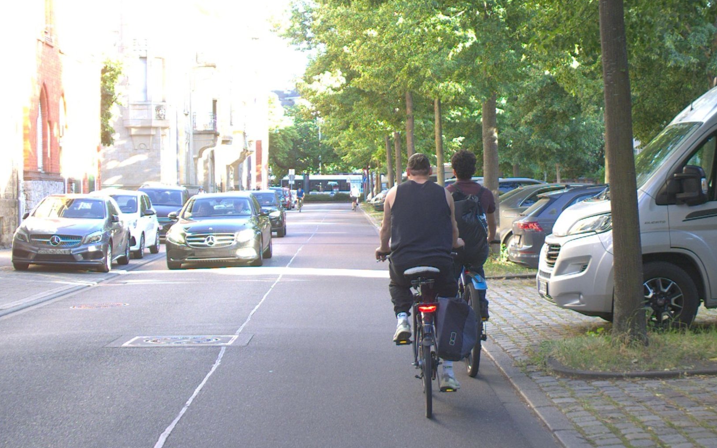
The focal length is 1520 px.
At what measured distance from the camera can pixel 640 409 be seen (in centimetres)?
994

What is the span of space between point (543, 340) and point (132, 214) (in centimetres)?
1649

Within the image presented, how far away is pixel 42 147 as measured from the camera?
1520 inches

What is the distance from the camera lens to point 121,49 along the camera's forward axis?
58.7 meters

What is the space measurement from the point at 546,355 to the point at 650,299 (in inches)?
48.5

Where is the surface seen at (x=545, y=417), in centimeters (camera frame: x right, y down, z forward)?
(124, 128, 1008)

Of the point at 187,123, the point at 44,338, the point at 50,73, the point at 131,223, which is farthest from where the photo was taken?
the point at 187,123

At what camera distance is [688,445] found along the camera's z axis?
28.0ft

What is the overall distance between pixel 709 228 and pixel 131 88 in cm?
4775

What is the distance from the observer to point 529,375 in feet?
38.9

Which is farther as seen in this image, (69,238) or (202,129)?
(202,129)

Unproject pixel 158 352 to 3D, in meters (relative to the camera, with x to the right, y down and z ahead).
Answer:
(-1.75, 1.12, 13.29)

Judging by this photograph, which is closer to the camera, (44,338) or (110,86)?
(44,338)

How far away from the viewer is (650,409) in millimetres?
9751

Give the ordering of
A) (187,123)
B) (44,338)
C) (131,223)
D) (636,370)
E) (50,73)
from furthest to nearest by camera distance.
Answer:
(187,123)
(50,73)
(131,223)
(44,338)
(636,370)

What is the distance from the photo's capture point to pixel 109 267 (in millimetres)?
28737

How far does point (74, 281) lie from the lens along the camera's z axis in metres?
24.9

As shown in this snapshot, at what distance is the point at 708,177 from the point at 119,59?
45658 millimetres

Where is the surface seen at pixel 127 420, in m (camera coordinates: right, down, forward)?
(-1.48, 1.25, 9.70)

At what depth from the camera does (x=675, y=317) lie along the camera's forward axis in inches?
545

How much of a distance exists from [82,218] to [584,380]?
1837 centimetres

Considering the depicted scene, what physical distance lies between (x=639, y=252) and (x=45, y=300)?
1092 centimetres

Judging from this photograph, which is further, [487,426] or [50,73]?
[50,73]
